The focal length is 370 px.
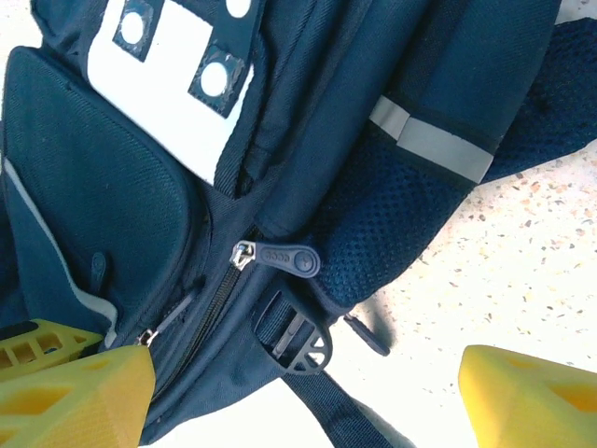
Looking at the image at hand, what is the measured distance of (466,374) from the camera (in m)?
0.090

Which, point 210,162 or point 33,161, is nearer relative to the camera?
point 210,162

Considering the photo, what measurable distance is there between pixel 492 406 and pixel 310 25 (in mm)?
131

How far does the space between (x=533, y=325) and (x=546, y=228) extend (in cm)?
4.4

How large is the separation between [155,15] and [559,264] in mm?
215

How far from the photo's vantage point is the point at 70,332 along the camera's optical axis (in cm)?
19.8

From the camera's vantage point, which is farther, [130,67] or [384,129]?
[130,67]

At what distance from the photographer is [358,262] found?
0.434ft

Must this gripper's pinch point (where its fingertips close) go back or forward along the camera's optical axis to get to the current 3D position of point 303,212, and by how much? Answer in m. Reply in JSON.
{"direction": "forward", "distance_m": 0.050}

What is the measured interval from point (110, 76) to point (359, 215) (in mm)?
151

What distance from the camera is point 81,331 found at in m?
0.201

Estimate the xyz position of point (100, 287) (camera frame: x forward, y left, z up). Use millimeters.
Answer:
(201, 111, -33)

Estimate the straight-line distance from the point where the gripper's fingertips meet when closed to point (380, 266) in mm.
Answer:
51

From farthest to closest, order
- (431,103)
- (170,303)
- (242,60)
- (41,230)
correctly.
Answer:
1. (41,230)
2. (170,303)
3. (242,60)
4. (431,103)

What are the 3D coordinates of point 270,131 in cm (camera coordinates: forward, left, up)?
(14.8, 1.2, 3.9)

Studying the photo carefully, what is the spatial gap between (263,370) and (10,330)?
0.428 ft

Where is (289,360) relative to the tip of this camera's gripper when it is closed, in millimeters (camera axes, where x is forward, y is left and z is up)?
(63, 6, -22)

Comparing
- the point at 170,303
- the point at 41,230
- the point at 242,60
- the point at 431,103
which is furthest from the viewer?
the point at 41,230

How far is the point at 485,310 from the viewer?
172 mm

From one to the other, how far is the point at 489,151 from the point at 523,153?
0.037 m

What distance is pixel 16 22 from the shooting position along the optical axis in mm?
421

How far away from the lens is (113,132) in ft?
0.624

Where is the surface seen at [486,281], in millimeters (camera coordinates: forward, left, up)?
(172, -88, -25)

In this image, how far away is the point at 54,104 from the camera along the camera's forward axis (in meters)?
0.221

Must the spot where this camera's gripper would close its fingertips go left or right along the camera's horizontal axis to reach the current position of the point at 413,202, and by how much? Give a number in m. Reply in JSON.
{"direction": "right", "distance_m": 0.037}

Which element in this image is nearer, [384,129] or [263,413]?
[384,129]

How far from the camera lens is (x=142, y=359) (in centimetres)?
8.9
